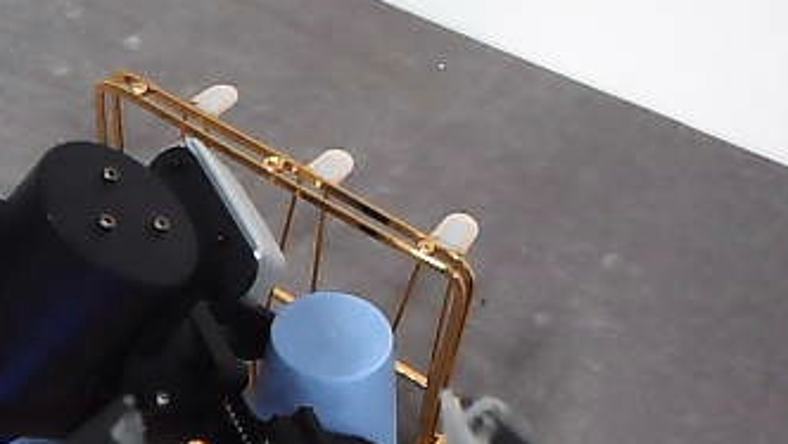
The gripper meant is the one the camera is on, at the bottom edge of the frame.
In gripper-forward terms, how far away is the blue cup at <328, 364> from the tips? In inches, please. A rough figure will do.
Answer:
12 in along the approach axis.
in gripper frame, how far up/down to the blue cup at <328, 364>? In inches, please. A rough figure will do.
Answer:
Move the gripper 6 in down.
